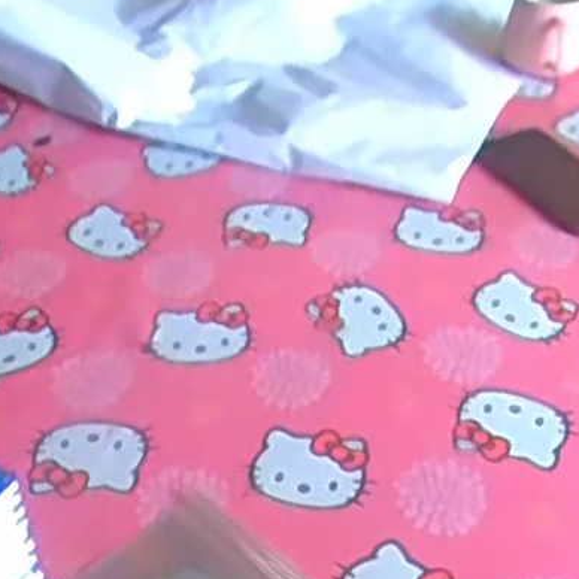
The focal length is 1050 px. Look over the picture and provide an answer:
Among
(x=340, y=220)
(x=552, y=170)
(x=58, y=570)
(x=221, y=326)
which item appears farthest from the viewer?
(x=552, y=170)

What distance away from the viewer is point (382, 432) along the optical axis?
2.548 ft

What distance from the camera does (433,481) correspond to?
2.445 feet

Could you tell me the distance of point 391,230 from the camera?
3.275 feet

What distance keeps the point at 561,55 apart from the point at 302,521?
714mm

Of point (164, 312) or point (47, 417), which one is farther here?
point (164, 312)

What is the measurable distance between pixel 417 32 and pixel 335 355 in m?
0.58

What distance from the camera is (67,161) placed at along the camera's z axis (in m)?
1.07

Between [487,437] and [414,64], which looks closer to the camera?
[487,437]

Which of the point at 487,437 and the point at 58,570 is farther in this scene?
the point at 487,437

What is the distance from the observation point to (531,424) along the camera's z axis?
31.00 inches

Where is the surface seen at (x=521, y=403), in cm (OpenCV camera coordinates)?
(17.6, 8.7, 80.4)

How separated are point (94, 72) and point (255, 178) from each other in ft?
0.74

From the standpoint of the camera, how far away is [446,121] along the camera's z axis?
3.600 feet

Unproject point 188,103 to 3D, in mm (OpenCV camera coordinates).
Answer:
(-108, -197, 1126)

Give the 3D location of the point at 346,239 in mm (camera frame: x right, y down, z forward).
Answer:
(53, -46, 980)

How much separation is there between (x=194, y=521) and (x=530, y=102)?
72.7cm

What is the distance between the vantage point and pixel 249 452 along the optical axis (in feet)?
2.48

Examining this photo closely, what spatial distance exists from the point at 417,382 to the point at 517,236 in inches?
8.93

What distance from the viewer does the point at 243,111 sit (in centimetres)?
111.8

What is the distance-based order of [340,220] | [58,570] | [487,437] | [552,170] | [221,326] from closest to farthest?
[58,570] < [487,437] < [221,326] < [340,220] < [552,170]

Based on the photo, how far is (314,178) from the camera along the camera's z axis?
1.05 meters

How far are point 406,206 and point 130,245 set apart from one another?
26.7 cm
